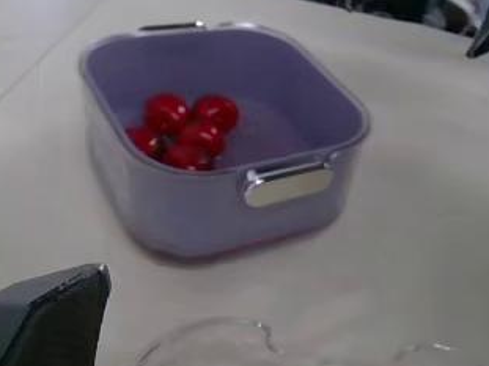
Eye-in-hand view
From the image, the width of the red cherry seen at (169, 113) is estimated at 2.6 cm.
